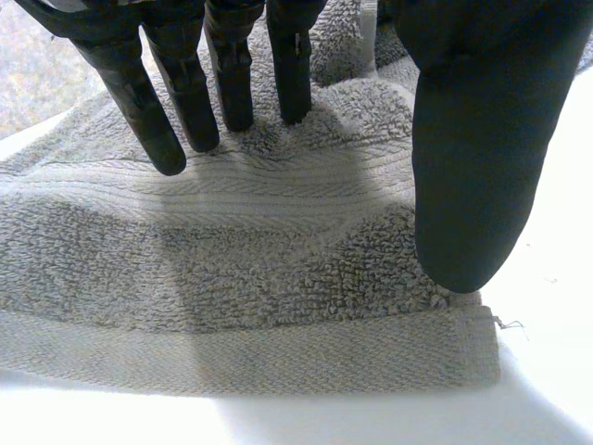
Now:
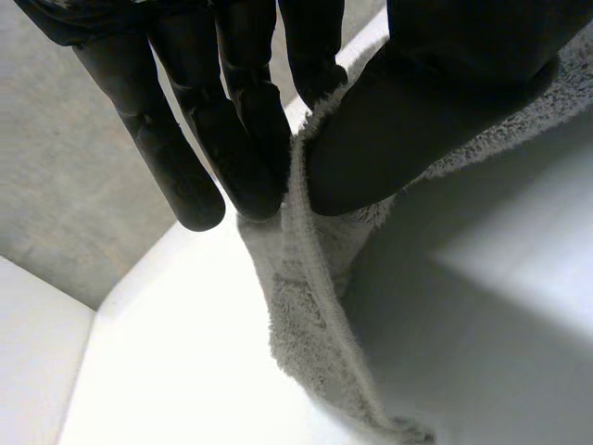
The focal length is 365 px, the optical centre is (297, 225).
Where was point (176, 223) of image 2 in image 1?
[5, 140]
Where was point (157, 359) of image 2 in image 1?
out of view
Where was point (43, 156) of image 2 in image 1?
out of view
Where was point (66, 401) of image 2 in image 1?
out of view
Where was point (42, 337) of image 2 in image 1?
out of view
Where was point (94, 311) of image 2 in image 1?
out of view
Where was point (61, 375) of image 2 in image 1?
out of view
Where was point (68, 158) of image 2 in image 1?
out of view
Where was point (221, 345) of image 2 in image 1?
out of view
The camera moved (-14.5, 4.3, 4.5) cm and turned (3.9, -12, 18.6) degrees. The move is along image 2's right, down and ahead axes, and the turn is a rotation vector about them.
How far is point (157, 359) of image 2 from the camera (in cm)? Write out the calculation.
Match in image 1: out of view, so can't triangulate
Depth by eye ≈ 33.1 cm
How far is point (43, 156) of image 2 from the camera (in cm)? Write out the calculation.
Match in image 1: out of view, so can't triangulate
Depth by eye ≈ 54.1 cm
